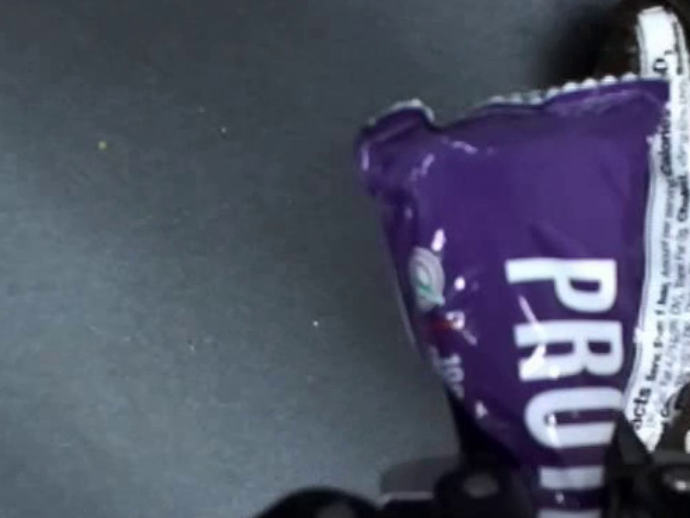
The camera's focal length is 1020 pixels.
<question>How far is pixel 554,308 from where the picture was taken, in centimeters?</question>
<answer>14.0 cm.</answer>
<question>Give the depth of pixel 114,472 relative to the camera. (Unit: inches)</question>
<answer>9.9 in.</answer>
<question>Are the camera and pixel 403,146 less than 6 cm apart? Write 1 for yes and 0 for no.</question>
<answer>0</answer>
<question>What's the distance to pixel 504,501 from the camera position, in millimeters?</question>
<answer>118 mm.</answer>
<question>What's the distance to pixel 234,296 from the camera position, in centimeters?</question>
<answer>24.4 cm.</answer>
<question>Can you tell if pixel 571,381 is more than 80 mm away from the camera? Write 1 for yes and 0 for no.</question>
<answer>1</answer>
